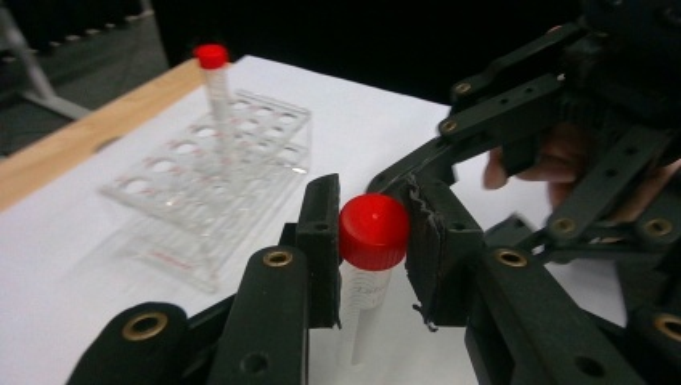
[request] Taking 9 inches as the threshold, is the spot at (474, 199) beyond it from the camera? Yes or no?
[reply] yes
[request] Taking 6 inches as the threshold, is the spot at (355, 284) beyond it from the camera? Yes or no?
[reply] no
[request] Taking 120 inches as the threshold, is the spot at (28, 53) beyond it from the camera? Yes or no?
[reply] no
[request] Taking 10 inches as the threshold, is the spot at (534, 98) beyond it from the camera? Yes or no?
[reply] no
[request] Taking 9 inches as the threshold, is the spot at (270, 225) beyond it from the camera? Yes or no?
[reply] yes
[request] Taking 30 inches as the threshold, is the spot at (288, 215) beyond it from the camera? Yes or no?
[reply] no
